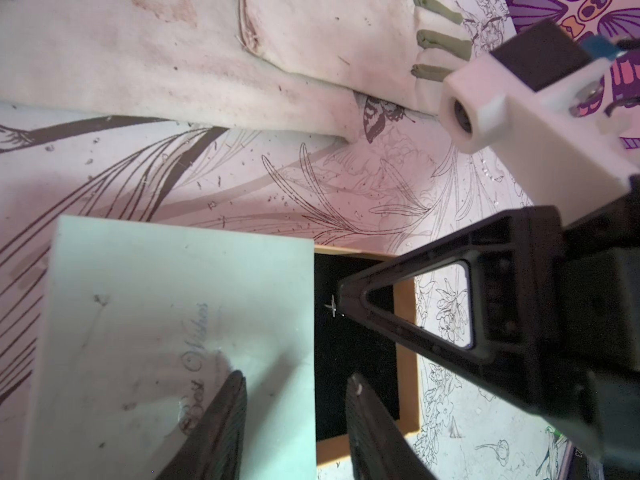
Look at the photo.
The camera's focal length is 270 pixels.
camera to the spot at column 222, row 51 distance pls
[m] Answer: approximately 0.14 metres
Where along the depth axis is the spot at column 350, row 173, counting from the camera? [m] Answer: approximately 0.19 metres
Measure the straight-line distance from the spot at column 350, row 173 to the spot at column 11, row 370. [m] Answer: approximately 0.19 metres
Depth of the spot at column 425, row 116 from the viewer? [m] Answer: approximately 0.25 metres
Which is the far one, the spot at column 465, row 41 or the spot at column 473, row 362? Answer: the spot at column 465, row 41
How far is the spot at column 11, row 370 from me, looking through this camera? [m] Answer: approximately 0.09 metres
